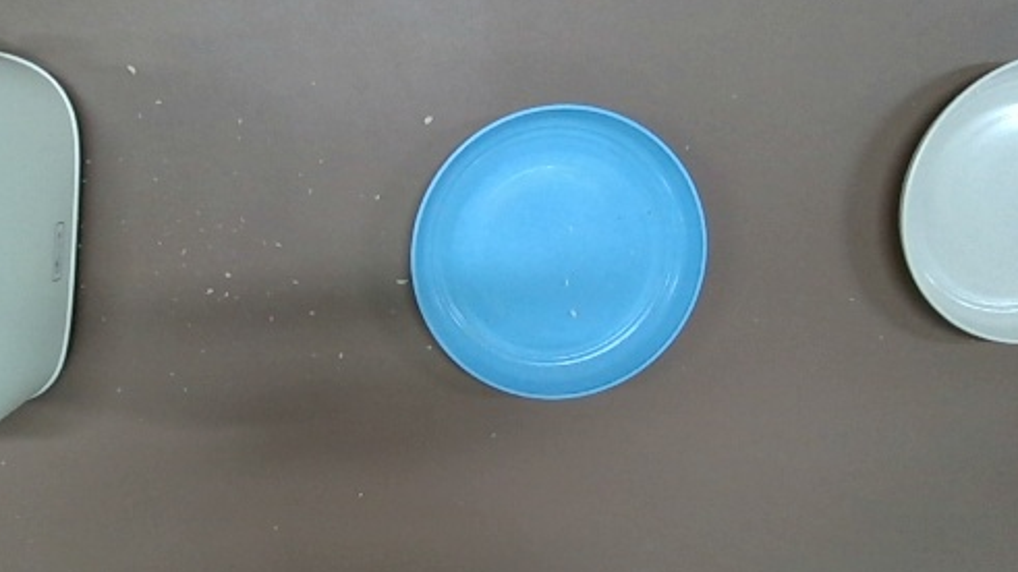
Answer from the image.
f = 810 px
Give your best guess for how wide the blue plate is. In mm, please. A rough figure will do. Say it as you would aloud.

One hundred ninety-nine millimetres.

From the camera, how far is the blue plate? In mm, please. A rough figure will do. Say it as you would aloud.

Five hundred fifty-two millimetres.

